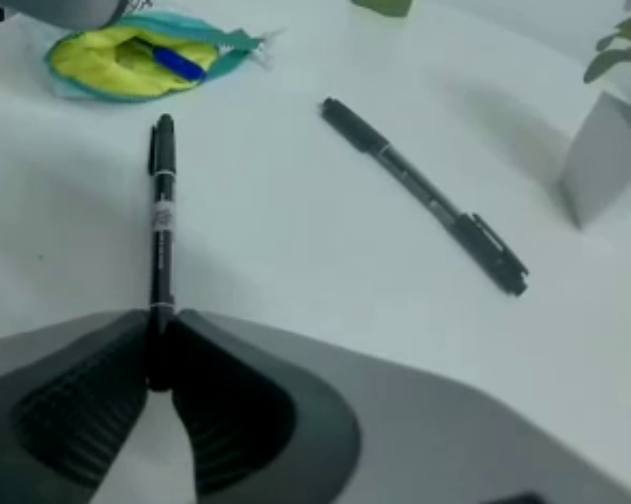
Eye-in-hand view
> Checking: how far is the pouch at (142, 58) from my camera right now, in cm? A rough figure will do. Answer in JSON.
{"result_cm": 16}
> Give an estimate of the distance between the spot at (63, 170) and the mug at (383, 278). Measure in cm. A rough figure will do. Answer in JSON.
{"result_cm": null}
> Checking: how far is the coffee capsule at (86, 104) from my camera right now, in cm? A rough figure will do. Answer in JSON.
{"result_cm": null}
